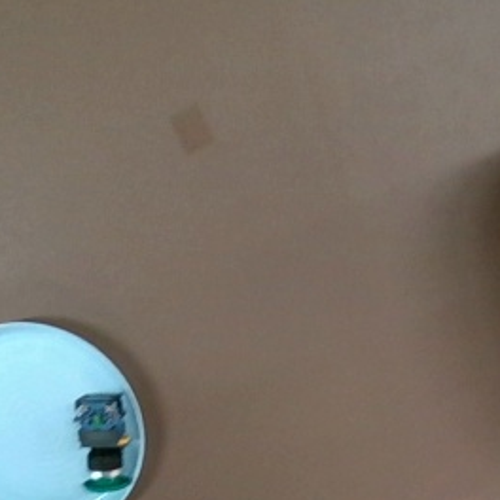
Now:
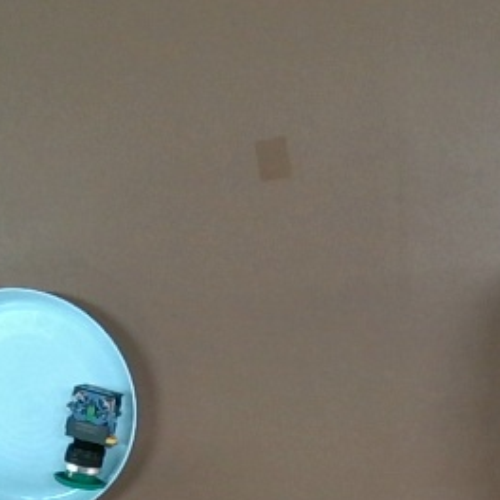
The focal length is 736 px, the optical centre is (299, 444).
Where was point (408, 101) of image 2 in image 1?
[306, 29]
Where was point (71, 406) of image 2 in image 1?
[78, 420]
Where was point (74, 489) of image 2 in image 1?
[105, 492]
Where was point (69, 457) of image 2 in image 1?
[91, 465]
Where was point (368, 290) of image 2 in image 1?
[321, 230]
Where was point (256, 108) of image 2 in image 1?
[161, 83]
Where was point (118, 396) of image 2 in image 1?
[117, 398]
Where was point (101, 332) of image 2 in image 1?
[83, 343]
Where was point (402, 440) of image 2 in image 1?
[393, 364]
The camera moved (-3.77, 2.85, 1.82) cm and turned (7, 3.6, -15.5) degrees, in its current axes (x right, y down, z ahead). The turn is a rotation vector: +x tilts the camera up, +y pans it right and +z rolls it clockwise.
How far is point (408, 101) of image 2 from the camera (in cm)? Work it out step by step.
Same point in image 1: (306, 29)
Lens distortion: small
Corrected for the turn = (306, 29) rotated by (-7, -3.6, 15.5) degrees = (354, 150)
Parallax in x = 354 - 408 = -54 px
Pixels from centre = 354 - 299 = 55 px
Depth = (focal length * move right - pixels from centre * move ahead) / parallax = (736 * (-3.77) - 55 * 1.82) / (-54) = (-2774.72 - 100.1) / (-54) = -2874.82 / (-54) = 53.2 cm
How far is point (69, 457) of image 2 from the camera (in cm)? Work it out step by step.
Same point in image 1: (91, 465)
Lens distortion: small
Corrected for the turn = (91, 465) rotated by (-7, -3.6, 15.5) degrees = (29, 491)
Parallax in x = 29 - 69 = -40 px
Pixels from centre = 29 - 299 = -270 px
Depth = (focal length * move right - pixels from centre * move ahead) / parallax = (736 * (-3.77) - (-270) * 1.82) / (-40) = (-2774.72 - (-491.4)) / (-40) = -2283.32 / (-40) = 57.1 cm
